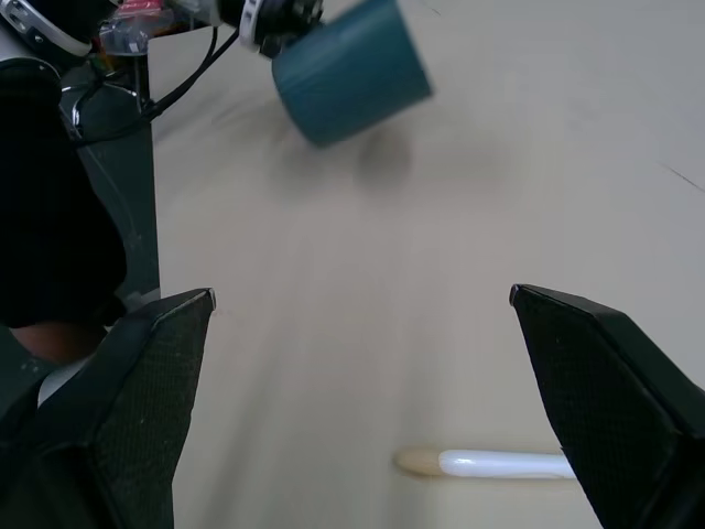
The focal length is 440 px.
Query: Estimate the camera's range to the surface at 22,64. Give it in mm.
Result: Approx. 311mm.
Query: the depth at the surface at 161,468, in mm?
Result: Approx. 71mm.
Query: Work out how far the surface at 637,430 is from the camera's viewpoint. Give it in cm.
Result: Approx. 6.2cm.
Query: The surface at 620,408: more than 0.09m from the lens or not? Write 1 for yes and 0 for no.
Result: 0
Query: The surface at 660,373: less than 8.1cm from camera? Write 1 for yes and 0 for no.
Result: 1
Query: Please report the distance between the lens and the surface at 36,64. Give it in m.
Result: Approx. 0.317m.
